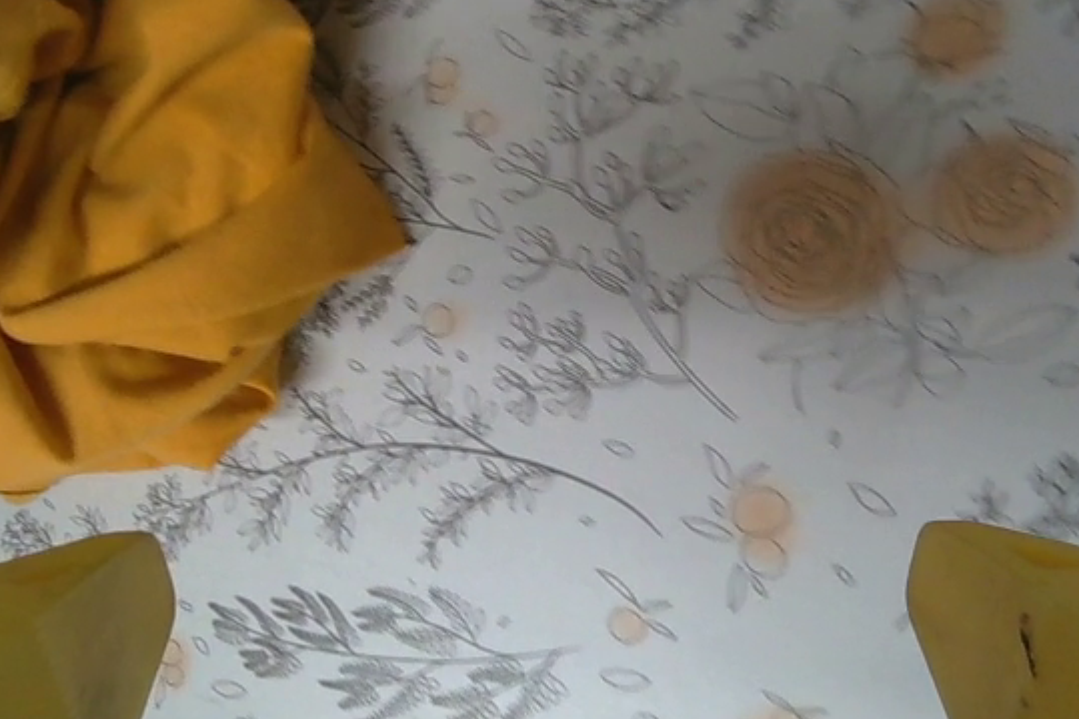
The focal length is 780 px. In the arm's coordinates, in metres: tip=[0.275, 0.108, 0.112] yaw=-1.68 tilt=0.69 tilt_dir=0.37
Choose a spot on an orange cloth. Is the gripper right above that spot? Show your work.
Orange cloth: pixel (127, 201)
Spot straight below the gripper: (684, 477)
Gap right in the image ≈ -0.126 m
Gap up in the image ≈ 0.068 m
Image right, in the arm's axes = (cos(yaw), sin(yaw)) = (cos(-1.68), sin(-1.68)) = (-0.109, -0.994)
Image up, in the arm's axes = (-sin(yaw), cos(yaw)) = (0.994, -0.109)
Move = gap right × image right + gap up × image up = -0.126 × (-0.109, -0.994) + 0.068 × (0.994, -0.109) = (0.081, 0.118) m
New position = tip + move = (0.275, 0.108) + (0.081, 0.118) = (0.356, 0.226) m
Distance to move = √(0.081² + 0.118²) = 0.143 m
Lined up (within 0.02 m)? 0.143 ≥ 0.02, so no
